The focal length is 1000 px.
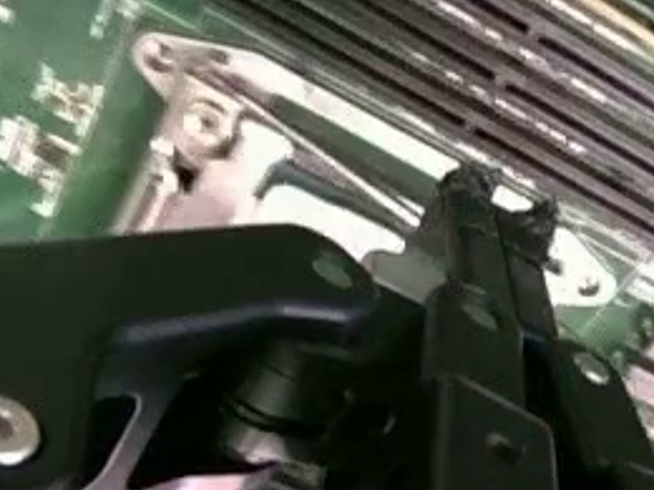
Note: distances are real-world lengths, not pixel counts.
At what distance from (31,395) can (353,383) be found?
0.041m

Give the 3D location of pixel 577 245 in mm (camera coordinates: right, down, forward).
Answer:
(49, 0, 193)

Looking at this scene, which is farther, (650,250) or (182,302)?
(650,250)

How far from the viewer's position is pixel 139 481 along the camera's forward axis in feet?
0.330

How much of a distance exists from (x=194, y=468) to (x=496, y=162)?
10.0cm

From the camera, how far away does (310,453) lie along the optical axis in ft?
0.359

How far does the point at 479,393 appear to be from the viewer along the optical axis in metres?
0.096

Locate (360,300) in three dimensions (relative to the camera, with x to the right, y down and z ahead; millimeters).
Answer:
(4, 6, 110)

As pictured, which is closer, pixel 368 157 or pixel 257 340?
pixel 257 340

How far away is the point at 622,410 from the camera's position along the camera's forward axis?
0.374ft

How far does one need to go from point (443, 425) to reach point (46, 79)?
0.128m

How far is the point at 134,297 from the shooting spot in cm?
9.4

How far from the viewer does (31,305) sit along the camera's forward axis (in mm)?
87

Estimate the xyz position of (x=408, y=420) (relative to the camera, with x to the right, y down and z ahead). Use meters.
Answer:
(0.008, 0.018, 0.099)

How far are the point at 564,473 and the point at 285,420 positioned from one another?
0.030 meters

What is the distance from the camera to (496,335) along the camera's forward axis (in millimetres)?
114

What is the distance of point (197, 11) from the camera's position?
0.589 feet

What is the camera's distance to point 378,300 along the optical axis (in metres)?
0.119

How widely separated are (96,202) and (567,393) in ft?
0.390

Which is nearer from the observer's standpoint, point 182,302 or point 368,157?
point 182,302
